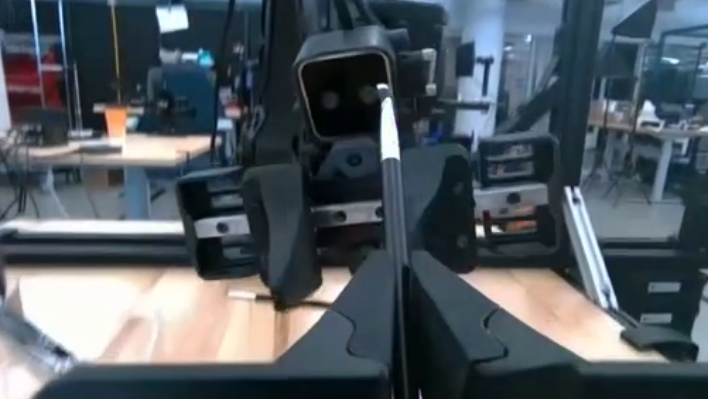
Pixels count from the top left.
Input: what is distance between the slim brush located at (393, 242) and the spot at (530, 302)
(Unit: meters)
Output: 0.437 m
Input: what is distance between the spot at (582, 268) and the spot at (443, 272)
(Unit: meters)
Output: 0.494 m
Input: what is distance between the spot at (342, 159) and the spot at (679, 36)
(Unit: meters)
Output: 5.195 m
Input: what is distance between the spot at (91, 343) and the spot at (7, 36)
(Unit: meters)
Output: 4.296 m
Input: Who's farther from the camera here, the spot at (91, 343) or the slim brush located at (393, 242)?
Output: the spot at (91, 343)
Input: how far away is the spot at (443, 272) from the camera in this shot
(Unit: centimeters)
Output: 9.2 cm
